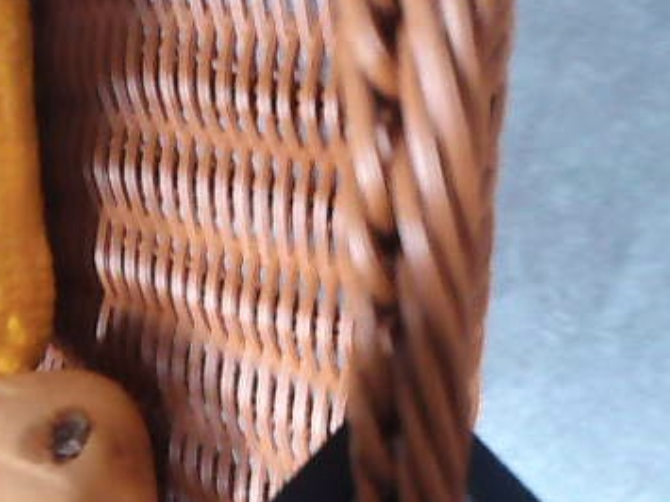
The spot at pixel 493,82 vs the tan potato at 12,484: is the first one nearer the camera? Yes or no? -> yes
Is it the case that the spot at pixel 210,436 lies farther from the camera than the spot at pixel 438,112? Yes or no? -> yes
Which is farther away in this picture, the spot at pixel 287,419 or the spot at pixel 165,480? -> the spot at pixel 165,480
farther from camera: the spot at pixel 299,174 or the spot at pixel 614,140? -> the spot at pixel 614,140
